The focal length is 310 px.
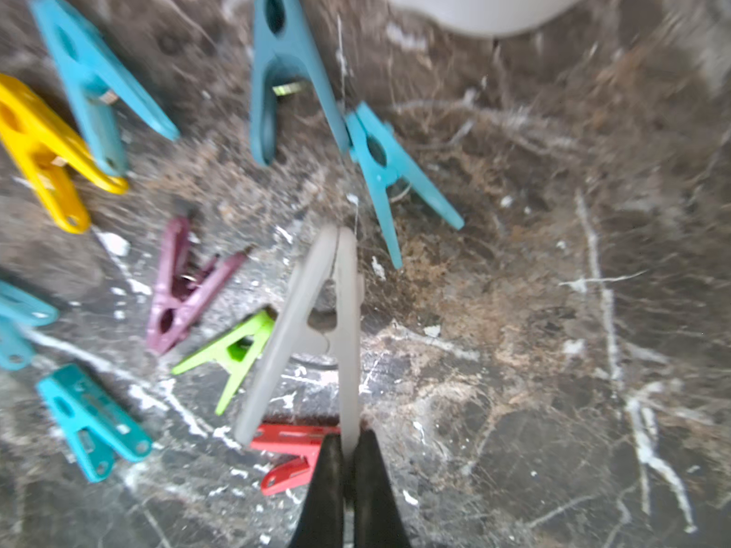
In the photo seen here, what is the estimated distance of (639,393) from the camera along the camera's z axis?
147mm

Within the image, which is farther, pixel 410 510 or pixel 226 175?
pixel 410 510

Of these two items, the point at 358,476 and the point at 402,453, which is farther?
the point at 402,453

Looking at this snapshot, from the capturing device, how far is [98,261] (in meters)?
0.131

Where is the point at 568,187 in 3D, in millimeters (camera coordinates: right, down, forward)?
(79, -32, 126)

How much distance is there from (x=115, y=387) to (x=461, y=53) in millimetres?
204

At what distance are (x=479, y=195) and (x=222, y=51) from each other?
0.363ft

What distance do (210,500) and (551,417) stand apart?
0.176m

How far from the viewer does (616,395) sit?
14.8 centimetres

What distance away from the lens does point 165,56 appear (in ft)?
0.371

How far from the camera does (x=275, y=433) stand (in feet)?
0.474

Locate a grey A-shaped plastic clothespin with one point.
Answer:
(314,329)

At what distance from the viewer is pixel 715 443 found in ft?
0.503

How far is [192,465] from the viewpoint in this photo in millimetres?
156

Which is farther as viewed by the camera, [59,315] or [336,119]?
[59,315]

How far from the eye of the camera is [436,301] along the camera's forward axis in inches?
5.37

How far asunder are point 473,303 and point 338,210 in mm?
68

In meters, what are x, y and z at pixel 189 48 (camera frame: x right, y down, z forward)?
(-0.066, -0.079, 0.113)
